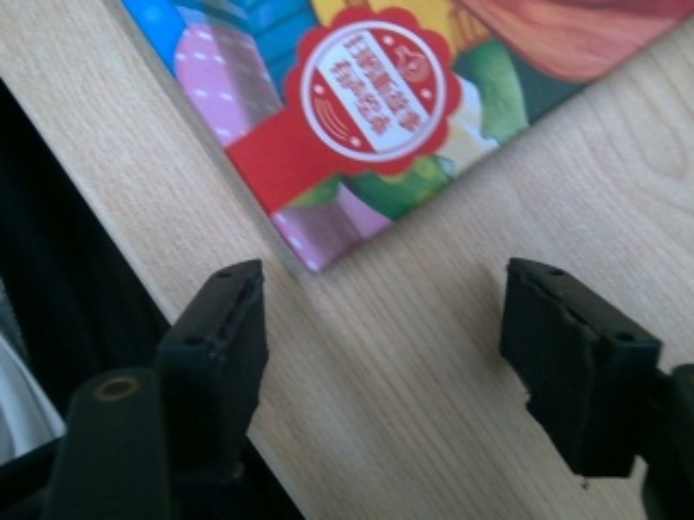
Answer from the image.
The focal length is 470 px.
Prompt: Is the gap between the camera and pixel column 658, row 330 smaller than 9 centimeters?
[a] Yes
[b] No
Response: b

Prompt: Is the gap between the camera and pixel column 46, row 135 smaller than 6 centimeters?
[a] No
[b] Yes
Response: a

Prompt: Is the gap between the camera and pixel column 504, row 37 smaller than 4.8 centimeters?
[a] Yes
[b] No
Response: b

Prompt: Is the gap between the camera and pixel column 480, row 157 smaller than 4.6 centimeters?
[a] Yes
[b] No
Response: b

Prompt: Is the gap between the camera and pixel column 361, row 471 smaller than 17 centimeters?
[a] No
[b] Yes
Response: b

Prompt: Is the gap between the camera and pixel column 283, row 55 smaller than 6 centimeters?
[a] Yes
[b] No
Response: b

